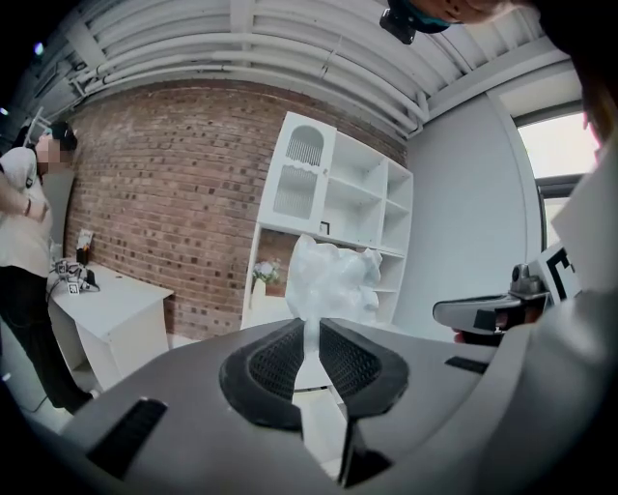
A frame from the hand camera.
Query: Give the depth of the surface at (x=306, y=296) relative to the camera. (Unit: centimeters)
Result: Looks like 10.2 centimeters.
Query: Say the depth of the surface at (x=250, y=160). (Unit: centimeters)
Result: Depth: 85.6 centimeters.
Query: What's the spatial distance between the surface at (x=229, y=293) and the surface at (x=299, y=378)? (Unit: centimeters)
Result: ~69.7 centimeters
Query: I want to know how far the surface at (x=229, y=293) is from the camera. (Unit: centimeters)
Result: Roughly 86.2 centimeters from the viewpoint.
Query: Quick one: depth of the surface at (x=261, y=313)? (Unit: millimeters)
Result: I'd say 768 millimeters.
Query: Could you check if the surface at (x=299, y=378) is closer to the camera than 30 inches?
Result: Yes
